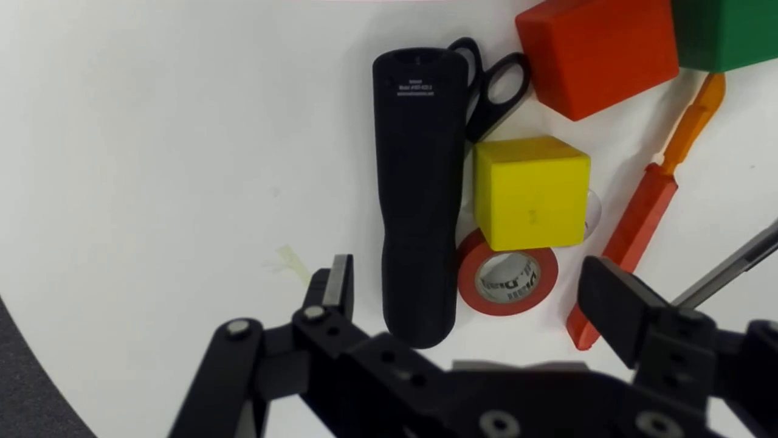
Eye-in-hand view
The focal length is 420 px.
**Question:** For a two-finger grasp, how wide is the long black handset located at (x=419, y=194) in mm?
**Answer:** About 48 millimetres.

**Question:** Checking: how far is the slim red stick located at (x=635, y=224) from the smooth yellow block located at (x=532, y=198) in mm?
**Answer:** About 97 millimetres.

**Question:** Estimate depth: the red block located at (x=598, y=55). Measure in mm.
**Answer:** About 185 millimetres.

